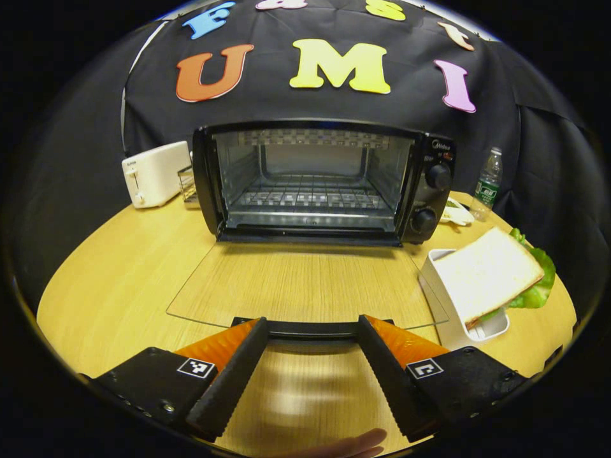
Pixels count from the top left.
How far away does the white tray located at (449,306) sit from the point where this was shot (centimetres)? 13.9 centimetres
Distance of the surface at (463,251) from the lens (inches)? 7.9 inches
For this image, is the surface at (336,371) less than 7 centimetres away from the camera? No
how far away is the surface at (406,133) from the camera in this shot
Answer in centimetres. 18.9 centimetres
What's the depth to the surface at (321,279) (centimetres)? 22.7 centimetres
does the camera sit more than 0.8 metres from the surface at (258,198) No
